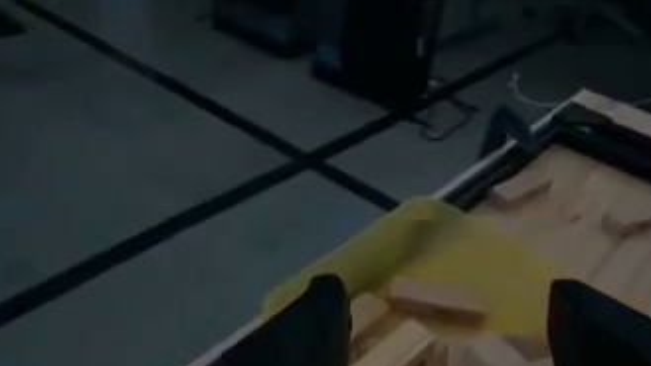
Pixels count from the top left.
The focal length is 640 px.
**Question:** If a pan meant to centre the pale wooden block at pixel x=446, y=303 went the wrong way, which edge of the view would the pale wooden block at pixel x=446, y=303 drift toward, right or left?
[A] left
[B] right
**Answer:** B

**Question:** Say the pale wooden block at pixel x=446, y=303 is blown leftward. Does it drift toward the middle or the edge of the image?
[A] the edge
[B] the middle
**Answer:** B

